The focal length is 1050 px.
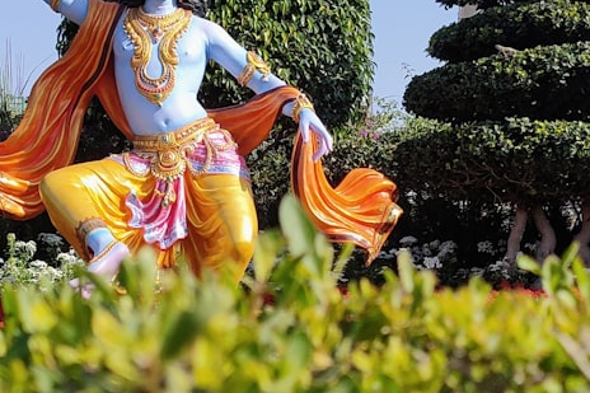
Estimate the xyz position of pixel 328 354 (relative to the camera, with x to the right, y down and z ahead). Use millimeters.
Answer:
(47, 225, 1508)

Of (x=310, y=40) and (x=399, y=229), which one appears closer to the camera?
(x=310, y=40)

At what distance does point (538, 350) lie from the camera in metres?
1.45

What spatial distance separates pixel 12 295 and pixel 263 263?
418 mm

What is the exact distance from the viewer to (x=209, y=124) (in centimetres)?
562

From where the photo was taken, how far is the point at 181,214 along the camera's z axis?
18.0 ft

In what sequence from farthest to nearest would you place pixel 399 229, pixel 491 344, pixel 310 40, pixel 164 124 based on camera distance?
1. pixel 399 229
2. pixel 310 40
3. pixel 164 124
4. pixel 491 344

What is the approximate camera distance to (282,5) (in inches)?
318

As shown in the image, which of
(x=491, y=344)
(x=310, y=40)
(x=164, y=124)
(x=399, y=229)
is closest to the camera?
(x=491, y=344)

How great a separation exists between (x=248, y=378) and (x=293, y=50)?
7.04m

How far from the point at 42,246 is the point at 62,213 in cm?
390

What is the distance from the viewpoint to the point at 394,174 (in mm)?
9539

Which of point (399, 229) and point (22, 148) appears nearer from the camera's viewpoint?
point (22, 148)

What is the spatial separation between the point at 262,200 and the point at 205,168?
3.96 meters

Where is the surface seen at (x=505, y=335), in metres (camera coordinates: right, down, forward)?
(0.29, 0.19, 1.49)

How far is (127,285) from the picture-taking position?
1437mm

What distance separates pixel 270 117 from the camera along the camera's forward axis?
585 cm

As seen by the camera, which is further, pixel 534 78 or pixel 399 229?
pixel 399 229

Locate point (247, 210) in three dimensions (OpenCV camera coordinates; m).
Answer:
(-0.25, 0.07, 5.43)

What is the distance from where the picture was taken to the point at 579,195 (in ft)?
29.7

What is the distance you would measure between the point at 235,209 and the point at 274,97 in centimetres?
74

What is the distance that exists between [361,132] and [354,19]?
9.61 feet

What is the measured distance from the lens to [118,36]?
5.61m
